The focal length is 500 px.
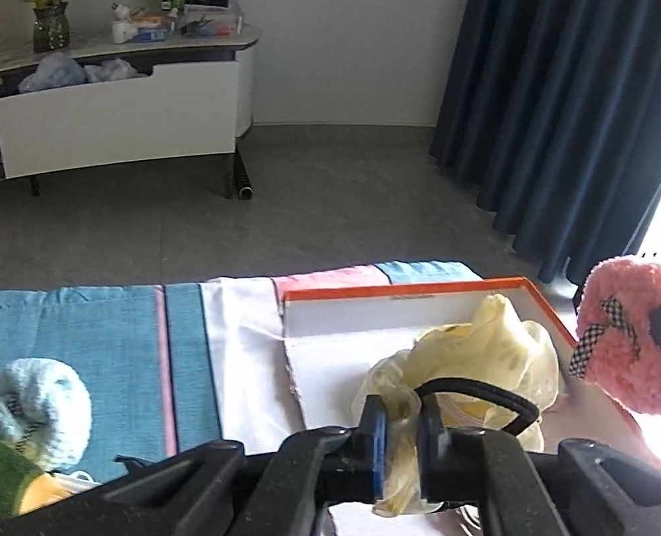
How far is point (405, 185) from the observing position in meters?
1.552

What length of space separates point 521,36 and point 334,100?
0.679 m

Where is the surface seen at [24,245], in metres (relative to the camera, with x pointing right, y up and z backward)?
(-0.817, 0.069, -1.136)

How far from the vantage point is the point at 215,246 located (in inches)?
47.37

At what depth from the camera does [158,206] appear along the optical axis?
1316mm

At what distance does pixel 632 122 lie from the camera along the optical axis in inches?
35.06

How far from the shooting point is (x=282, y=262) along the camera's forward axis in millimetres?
1183

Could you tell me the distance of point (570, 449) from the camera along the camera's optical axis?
0.082 meters

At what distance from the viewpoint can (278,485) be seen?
3.06 inches

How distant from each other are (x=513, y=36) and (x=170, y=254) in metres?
1.109

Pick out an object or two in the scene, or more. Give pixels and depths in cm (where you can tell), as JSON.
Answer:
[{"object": "dark blue curtain", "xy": [588, 61], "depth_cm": 96.0}, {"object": "orange-rimmed box", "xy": [402, 288], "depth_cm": 41.4}, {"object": "white tv cabinet", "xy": [123, 121], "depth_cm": 105.3}, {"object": "pale yellow scrunchie", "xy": [469, 357], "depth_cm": 13.9}, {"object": "fluffy pink scrunchie", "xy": [642, 347], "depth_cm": 17.5}, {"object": "black hair tie", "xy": [485, 393]}]

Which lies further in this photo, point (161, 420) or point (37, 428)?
point (161, 420)

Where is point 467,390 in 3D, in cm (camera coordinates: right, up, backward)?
(3.7, -3.4, -12.9)

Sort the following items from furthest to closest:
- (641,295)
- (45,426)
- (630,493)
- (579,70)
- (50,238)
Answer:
(50,238) > (579,70) > (45,426) > (641,295) > (630,493)

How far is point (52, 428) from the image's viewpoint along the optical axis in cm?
27.5

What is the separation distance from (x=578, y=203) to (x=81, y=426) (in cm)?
108.9

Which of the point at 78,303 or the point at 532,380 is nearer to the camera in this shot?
the point at 532,380

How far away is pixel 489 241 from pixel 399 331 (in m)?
0.980
